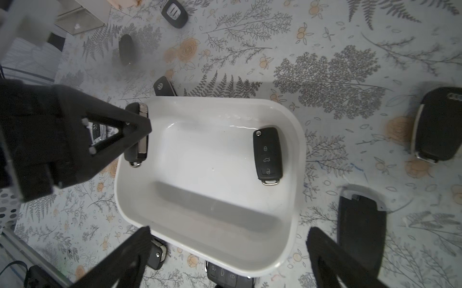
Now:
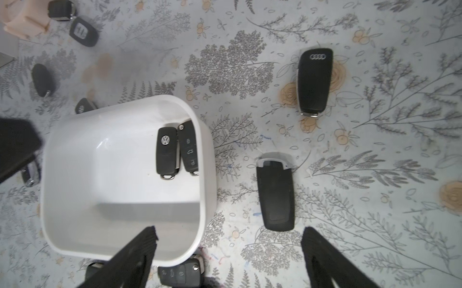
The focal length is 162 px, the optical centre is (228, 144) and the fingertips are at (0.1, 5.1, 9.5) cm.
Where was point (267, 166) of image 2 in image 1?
[355, 201]
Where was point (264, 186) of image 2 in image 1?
[349, 221]
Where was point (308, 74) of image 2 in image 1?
[437, 114]
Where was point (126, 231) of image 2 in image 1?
[181, 217]
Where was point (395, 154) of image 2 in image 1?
out of view
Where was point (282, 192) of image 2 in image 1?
[373, 235]
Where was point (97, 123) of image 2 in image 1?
[181, 109]
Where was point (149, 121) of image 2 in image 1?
[230, 119]
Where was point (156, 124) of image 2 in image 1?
[232, 122]
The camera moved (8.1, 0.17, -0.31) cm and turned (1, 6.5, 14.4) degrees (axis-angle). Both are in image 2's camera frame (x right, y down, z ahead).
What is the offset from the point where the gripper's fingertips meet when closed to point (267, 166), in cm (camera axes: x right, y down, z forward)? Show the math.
Same point in image 1: (355, 201)
Lens distortion: small
Without the rotation = (355, 201) rotated by (-1, -6.5, -14.4) degrees = (338, 171)
Disparity in x = 338 - 267 = 71 px
Pixels from centre = 338 - 228 = 110 px
Depth = (focal length × move right - pixels from centre × move ahead) / disparity = (162 × 8.1 - 110 × (-0.31)) / 71 = (1312.2 - (-34.1)) / 71 = 1346.3 / 71 = 19.0 cm
Right of the camera = (x - centre x) × depth / focal length = (267 - 228) × 19.0 / 162 = 4.6 cm
Down from the camera = (y - centre y) × depth / focal length = (166 - 144) × 19.0 / 162 = 2.6 cm
From the fingertips = (right, down, depth) - fingertips = (4.6, 2.6, 19.0) - (0.1, 5.1, 9.5) = (4.5, -2.5, 9.5) cm
Is that point where the fingertips would close? no
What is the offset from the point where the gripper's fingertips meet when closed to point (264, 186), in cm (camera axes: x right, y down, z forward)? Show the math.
Same point in image 1: (349, 221)
Lens distortion: small
Without the rotation = (349, 221) rotated by (-1, -6.5, -14.4) degrees = (337, 190)
Disparity in x = 337 - 264 = 73 px
Pixels from centre = 337 - 228 = 109 px
Depth = (focal length × move right - pixels from centre × move ahead) / disparity = (162 × 8.1 - 109 × (-0.31)) / 73 = (1312.2 - (-33.79)) / 73 = 1345.99 / 73 = 18.4 cm
Right of the camera ≈ 4.1 cm
Down from the camera ≈ 4.5 cm
From the fingertips = (right, down, depth) - fingertips = (4.1, 4.5, 18.4) - (0.1, 5.1, 9.5) = (4.0, -0.6, 8.9) cm
Is that point where the fingertips would close? no
